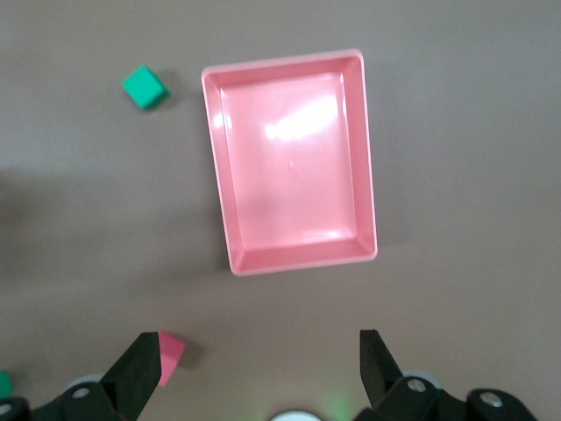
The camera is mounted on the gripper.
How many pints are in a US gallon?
Eight pints

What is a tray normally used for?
It is normally used for holding or carrying small items.

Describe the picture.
An empty pink tray sits on a plain grey surface with a few green and pink blocks around it and black gripper fingers at the bottom edge.

how far away is the spot at 348,69 from the camera in this shot
Use mm. A rough figure will do. Use a full sentence.
The spot at 348,69 is at a depth of 558 millimeters.

What depth would a depth sensor at the camera report for the pink tray located at 368,175 (mm)? A rough figure will do. Use a full sentence.
The camera's distance to the pink tray located at 368,175 comes out to 535 millimeters.

Give the 3D distance separating the spot at 258,338 and the pink tray located at 368,175. Use mm. A rough figure will do. Use a full sentence.
The straight-line distance between the spot at 258,338 and the pink tray located at 368,175 is 396 millimeters.

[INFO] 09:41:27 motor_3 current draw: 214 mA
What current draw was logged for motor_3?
The logged current draw was 214 mA.

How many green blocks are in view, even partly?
There are two green blocks, one of them cut off at the edge.

